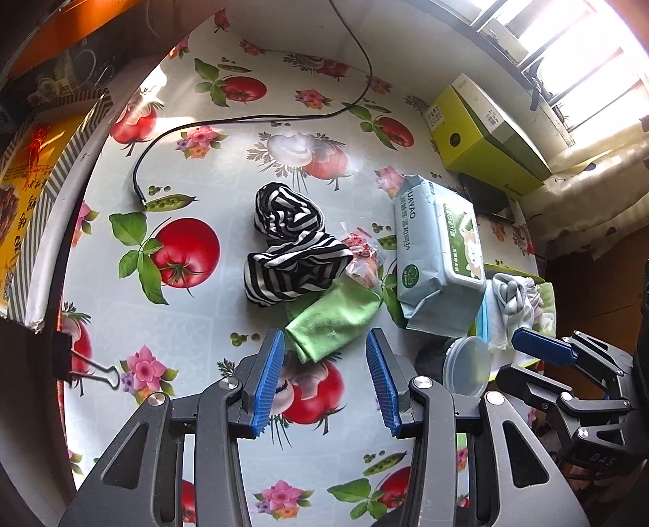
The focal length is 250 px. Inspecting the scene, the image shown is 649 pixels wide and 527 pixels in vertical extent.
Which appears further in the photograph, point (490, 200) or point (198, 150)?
point (490, 200)

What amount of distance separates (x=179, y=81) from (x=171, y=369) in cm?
34.8

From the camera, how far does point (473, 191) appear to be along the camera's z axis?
1.194 ft

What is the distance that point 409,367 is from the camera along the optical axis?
89mm

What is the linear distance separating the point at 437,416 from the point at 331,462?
0.198 metres

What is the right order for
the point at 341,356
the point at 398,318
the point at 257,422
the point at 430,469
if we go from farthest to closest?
1. the point at 398,318
2. the point at 341,356
3. the point at 257,422
4. the point at 430,469

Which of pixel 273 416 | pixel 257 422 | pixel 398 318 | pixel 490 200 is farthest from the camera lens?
pixel 490 200

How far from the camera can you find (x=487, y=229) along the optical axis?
364mm

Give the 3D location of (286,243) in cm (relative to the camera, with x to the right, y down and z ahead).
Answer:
(-3.1, -2.4, 21.0)

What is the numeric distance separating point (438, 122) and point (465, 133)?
7.7 cm

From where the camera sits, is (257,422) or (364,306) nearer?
(257,422)

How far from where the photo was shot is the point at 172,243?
0.201 meters

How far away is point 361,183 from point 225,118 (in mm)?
192

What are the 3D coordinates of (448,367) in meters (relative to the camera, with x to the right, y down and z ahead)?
(0.117, 0.088, 0.198)

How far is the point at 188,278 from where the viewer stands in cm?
20.0

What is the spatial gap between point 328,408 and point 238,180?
24.4cm

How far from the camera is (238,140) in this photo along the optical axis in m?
0.249

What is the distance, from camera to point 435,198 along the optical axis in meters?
0.241

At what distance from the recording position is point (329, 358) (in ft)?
0.730

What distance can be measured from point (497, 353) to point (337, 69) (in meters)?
0.556

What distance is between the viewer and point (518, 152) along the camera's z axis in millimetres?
290

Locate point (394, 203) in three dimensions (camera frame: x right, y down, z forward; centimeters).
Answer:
(8.8, -8.4, 28.7)
